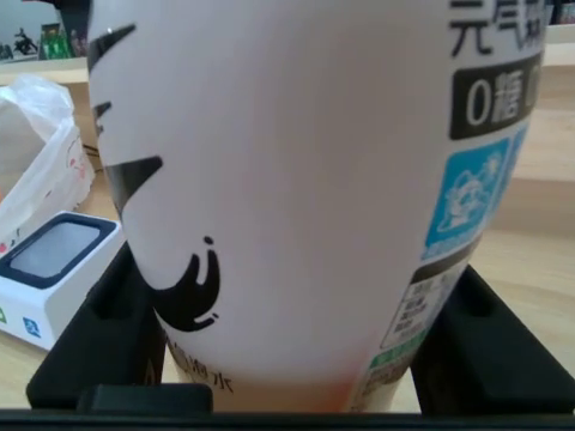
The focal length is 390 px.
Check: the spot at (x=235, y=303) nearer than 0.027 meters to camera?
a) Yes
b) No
b

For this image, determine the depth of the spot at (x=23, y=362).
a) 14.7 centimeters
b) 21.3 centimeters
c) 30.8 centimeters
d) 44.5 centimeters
c

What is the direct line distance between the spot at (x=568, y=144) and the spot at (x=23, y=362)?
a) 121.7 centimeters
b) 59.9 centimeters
b

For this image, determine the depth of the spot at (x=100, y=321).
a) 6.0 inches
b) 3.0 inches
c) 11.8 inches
b

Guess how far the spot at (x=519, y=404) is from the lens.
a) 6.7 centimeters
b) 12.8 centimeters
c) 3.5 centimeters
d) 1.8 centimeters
a

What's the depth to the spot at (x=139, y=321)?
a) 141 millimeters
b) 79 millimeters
b

